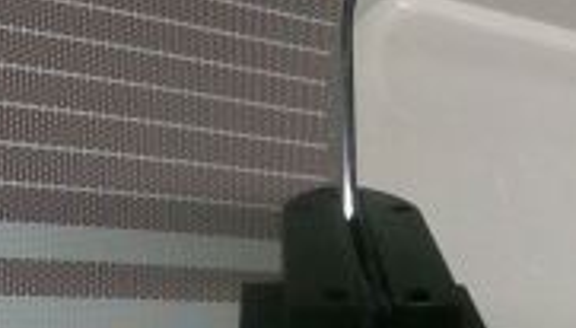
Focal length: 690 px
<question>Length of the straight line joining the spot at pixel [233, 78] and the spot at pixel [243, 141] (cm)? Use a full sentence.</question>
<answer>Measured in 3D, the distance from the spot at pixel [233, 78] to the spot at pixel [243, 141] is 2.4 centimeters.</answer>
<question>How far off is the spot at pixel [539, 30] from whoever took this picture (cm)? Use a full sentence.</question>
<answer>From the look of it, the spot at pixel [539, 30] is 19.7 centimeters from the camera.</answer>
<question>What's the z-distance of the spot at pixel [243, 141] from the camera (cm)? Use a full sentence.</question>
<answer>Looking through the camera, the spot at pixel [243, 141] is about 25.1 centimeters away.</answer>
